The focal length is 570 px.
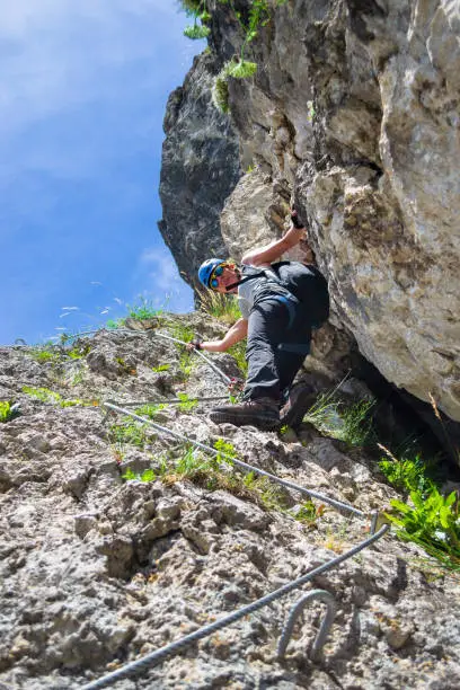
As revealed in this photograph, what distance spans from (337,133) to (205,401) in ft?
9.67

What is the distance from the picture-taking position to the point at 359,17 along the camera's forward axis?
376 centimetres

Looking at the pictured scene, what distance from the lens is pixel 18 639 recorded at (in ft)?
7.73

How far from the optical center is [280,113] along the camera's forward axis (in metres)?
6.51

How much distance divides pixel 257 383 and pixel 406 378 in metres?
1.27

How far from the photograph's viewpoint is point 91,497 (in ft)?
11.1

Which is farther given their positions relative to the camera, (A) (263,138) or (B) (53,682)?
(A) (263,138)

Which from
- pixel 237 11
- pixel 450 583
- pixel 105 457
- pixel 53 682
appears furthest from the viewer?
pixel 237 11

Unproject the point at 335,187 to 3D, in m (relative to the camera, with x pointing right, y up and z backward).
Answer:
(0.86, 1.28, -4.62)

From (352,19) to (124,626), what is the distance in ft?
12.6

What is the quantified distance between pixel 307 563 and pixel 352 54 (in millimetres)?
3445

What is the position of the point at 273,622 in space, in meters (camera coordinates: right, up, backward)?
(0.19, -1.24, -2.54)

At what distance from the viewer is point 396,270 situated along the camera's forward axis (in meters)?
4.23

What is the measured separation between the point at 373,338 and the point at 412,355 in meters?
0.35

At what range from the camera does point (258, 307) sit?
5602mm

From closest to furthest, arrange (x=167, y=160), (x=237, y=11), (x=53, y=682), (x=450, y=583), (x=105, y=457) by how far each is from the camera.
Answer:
(x=53, y=682) → (x=450, y=583) → (x=105, y=457) → (x=237, y=11) → (x=167, y=160)

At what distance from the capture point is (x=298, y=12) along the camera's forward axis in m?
5.57

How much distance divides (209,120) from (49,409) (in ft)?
33.0

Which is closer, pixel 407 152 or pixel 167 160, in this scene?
pixel 407 152

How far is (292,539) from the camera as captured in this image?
3.26 metres

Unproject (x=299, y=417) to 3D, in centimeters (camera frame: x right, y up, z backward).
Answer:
(63, -66, -516)

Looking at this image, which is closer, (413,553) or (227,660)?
(227,660)

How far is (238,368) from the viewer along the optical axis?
7062mm
